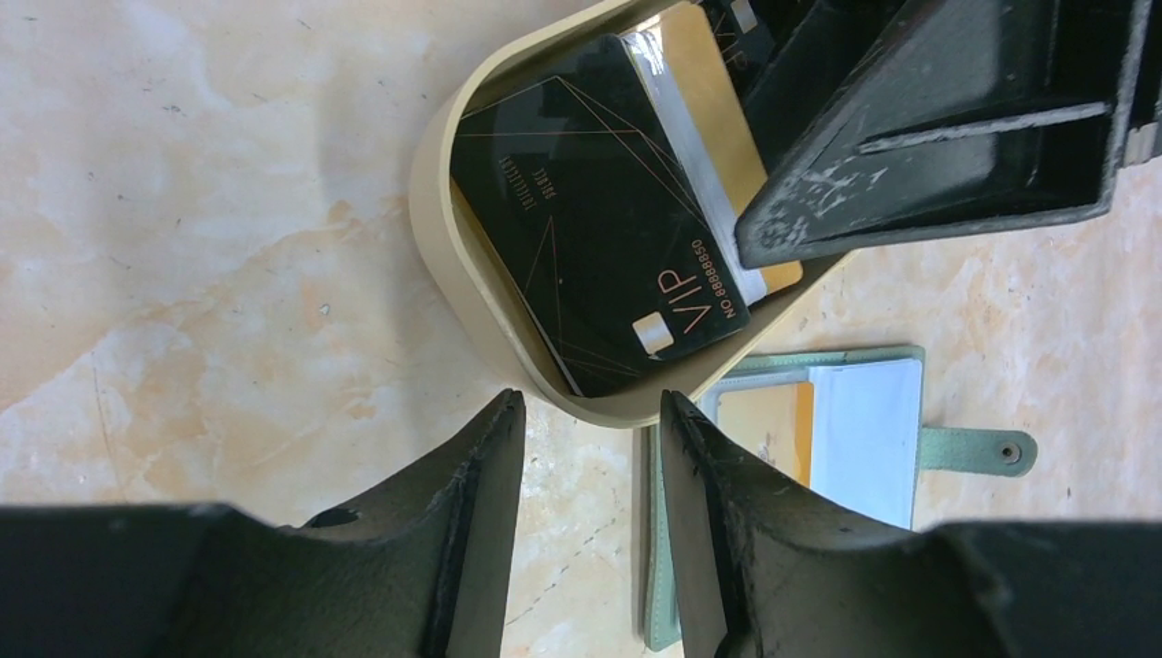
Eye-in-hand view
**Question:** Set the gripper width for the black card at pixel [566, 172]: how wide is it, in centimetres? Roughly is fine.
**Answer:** about 6 centimetres

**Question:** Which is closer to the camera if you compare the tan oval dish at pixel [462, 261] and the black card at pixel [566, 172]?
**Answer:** the tan oval dish

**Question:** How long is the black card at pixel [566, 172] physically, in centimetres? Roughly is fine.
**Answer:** about 8 centimetres

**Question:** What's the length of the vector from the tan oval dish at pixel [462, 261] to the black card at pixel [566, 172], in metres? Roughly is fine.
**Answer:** about 0.04 metres

